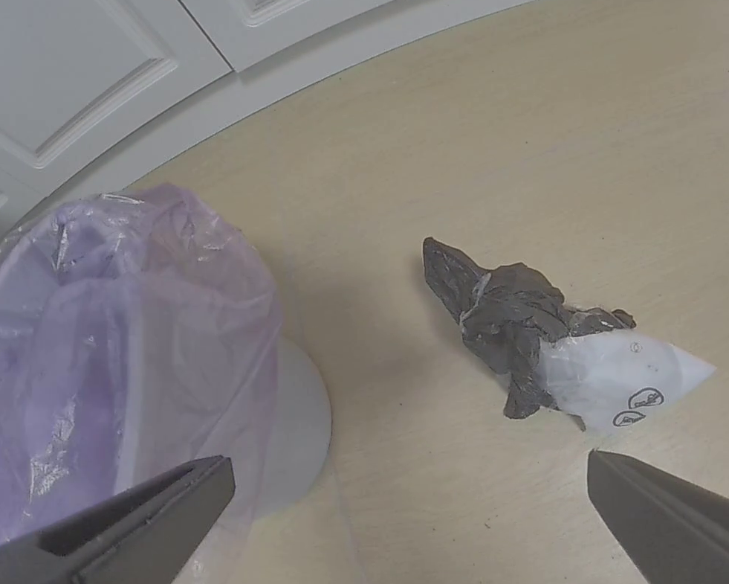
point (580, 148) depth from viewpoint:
35 centimeters
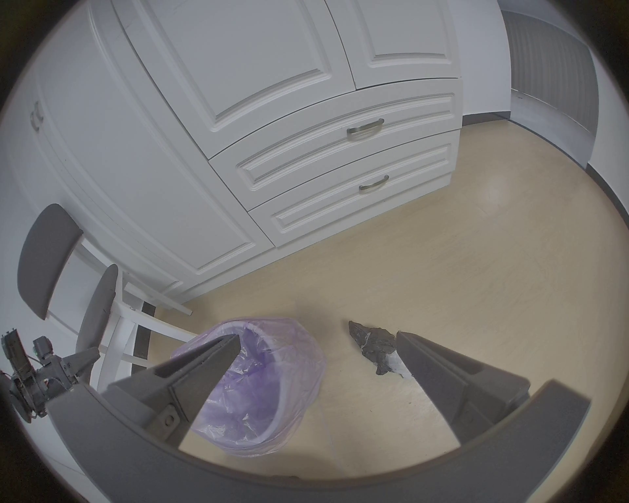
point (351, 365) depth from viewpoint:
39 centimeters
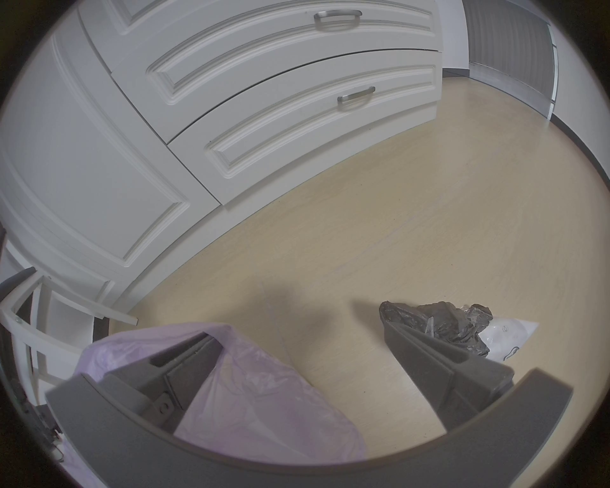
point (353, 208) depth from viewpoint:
34 centimeters
